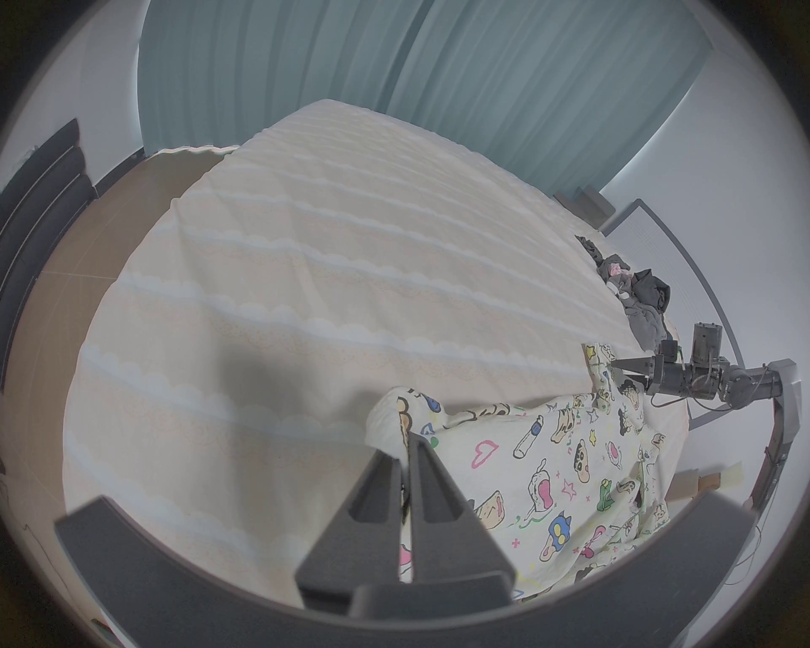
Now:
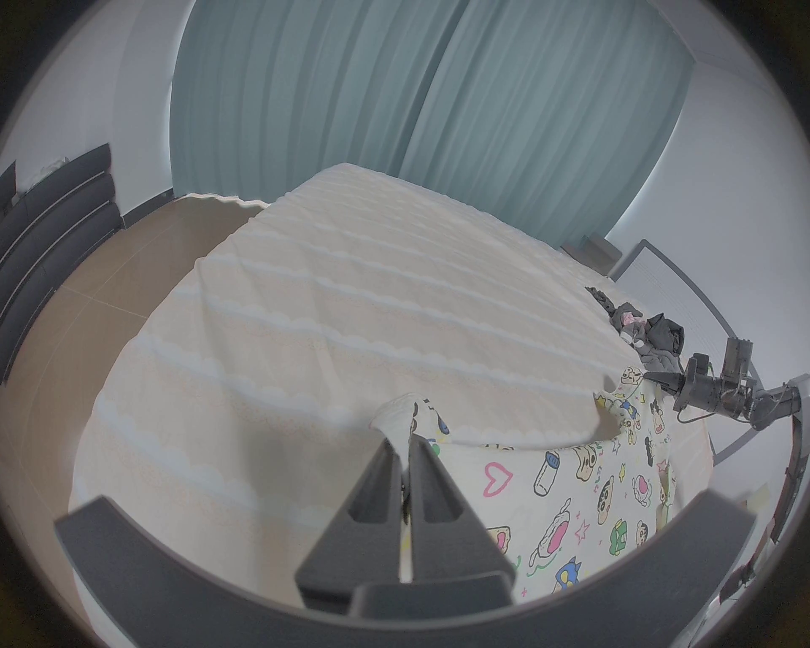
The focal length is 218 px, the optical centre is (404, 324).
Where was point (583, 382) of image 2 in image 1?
[565, 317]
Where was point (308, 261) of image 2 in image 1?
[286, 188]
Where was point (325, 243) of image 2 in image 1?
[305, 172]
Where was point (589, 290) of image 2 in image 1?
[578, 239]
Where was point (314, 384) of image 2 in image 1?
[294, 298]
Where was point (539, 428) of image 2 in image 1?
[521, 352]
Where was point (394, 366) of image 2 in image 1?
[375, 282]
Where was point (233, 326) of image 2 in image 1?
[211, 251]
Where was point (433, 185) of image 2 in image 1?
[421, 122]
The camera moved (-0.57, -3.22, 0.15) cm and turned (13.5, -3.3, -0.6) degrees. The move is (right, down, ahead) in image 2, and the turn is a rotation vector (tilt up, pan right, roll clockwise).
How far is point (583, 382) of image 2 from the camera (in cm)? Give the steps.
Same point in image 1: (565, 317)
Lens distortion: too large to triangulate
Estimated depth ≈ 30.6 cm
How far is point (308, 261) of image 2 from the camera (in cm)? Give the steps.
Same point in image 1: (286, 188)
Lens distortion: too large to triangulate
Estimated depth ≈ 28.1 cm
